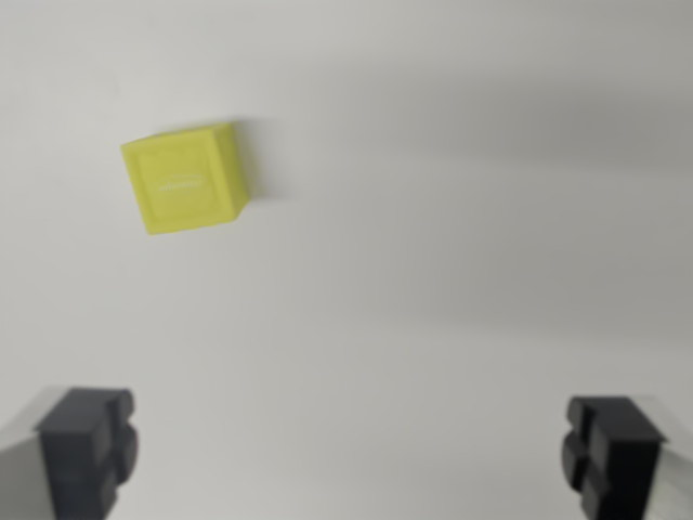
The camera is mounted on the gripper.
From this vantage point, how far off is the spot at (17, 207) (cm)?
The distance from the camera to the spot at (17, 207) comes out to 37.4 cm.

From this vantage point, how far off is the spot at (397, 315) (cm)?
The distance from the camera to the spot at (397, 315) comes out to 40.9 cm.

From this vantage point, how far off is the spot at (416, 57) (cm)?
The distance from the camera to the spot at (416, 57) comes out to 35.2 cm.

From this vantage point, how far off is the spot at (127, 141) (cm)?
The distance from the camera to the spot at (127, 141) comes out to 36.2 cm.

From this vantage point, how far off is the spot at (360, 482) (cm)?
The distance from the camera to the spot at (360, 482) comes out to 45.6 cm.

From this vantage point, how far off is the spot at (49, 16) (cm)?
The distance from the camera to the spot at (49, 16) comes out to 33.7 cm.

Kindly provide the distance between the spot at (416, 57) and the spot at (430, 259). (Unit: cm)
Straight-line distance, the spot at (416, 57) to the spot at (430, 259): 13.7 cm.

